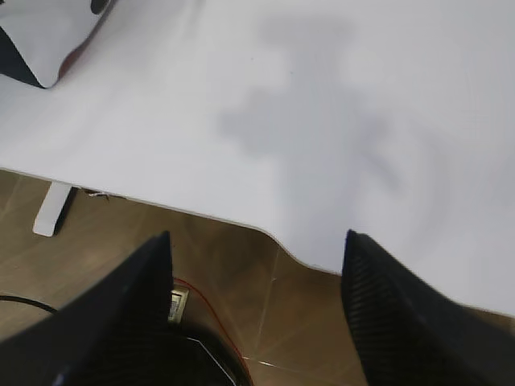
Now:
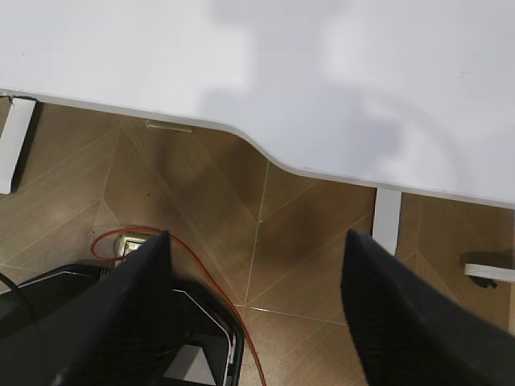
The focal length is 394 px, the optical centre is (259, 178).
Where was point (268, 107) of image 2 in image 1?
[290, 218]
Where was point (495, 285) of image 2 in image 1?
hidden
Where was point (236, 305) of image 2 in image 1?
[245, 358]
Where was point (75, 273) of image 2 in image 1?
hidden
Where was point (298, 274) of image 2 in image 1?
[305, 333]
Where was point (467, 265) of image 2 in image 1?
hidden
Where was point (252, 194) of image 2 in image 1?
[267, 252]
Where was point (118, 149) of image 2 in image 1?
hidden
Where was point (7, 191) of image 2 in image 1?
[50, 234]
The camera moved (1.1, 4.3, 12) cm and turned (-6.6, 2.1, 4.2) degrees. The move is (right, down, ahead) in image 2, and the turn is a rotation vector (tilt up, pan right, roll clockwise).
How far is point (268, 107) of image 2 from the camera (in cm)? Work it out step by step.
Match in image 1: (290, 218)
Lens distortion: small
Corrected for the turn = (290, 218) rotated by (6.6, -2.1, -4.2) degrees = (277, 171)
Shift in y = 171 − 107 = 64 px
Pixels from centre = 171 − 178 = -7 px
Depth = (focal length × move down − pixels from centre × move ahead) / shift = (394 × 4.3 − (-7) × 12) / 64 = (1694.2 − (-84)) / 64 = 1778.2 / 64 = 27.8 cm
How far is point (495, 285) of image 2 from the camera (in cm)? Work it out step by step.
Match in image 1: hidden, so can't triangulate
Depth ≈ 101.8 cm
